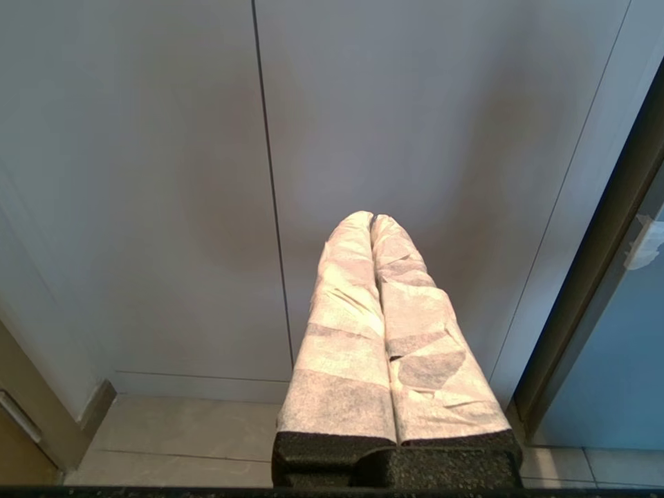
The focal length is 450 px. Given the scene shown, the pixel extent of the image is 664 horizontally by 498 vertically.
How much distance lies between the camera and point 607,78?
60.4 centimetres

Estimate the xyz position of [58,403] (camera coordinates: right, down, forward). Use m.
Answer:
(-0.619, 0.349, 1.009)

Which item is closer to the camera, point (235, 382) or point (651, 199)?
point (651, 199)

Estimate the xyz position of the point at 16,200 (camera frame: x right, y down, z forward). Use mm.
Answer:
(-552, -85, 783)

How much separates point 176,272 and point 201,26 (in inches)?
18.61

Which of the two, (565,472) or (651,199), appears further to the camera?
(565,472)

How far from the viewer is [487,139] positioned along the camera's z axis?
2.194 feet

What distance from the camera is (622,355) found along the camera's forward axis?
845mm

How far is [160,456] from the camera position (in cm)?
109.9

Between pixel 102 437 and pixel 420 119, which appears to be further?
pixel 102 437

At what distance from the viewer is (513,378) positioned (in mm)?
1051

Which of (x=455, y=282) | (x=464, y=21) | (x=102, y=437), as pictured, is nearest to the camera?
(x=464, y=21)

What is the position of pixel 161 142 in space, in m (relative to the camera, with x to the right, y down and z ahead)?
(-0.266, -0.165, 0.700)

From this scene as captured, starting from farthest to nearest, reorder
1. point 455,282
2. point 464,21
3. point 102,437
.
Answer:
point 102,437 > point 455,282 > point 464,21

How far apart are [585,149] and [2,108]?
2.848 feet

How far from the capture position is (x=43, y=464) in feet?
3.251

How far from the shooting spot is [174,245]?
0.843 meters

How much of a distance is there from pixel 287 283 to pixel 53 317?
0.519 metres

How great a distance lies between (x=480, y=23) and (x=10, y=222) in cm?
84.1

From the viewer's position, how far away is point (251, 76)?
2.052 ft

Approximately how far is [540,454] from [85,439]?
1.115 meters

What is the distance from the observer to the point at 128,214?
796 mm

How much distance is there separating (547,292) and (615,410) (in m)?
0.354
